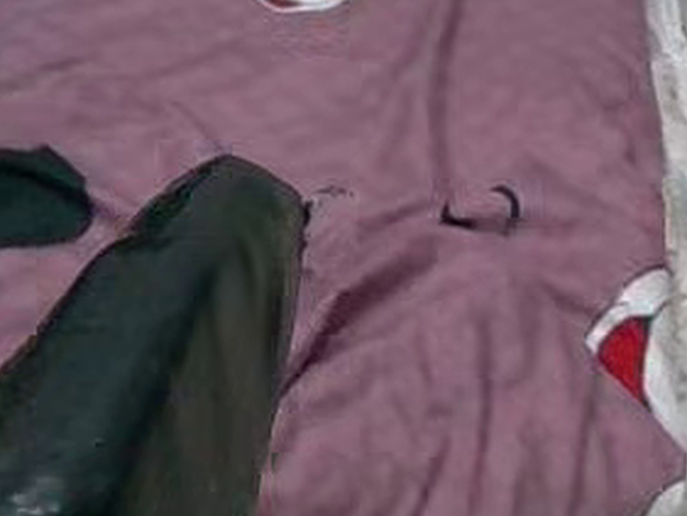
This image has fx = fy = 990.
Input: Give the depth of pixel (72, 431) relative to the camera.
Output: 6.4 centimetres
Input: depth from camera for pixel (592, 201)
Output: 56.7 centimetres
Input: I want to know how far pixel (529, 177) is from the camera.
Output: 58.1 centimetres
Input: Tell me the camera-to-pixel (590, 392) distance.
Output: 47.1 centimetres
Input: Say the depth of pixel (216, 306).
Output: 7.7 centimetres
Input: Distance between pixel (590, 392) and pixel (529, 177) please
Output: 15.7 centimetres
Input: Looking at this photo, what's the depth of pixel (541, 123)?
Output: 61.8 centimetres
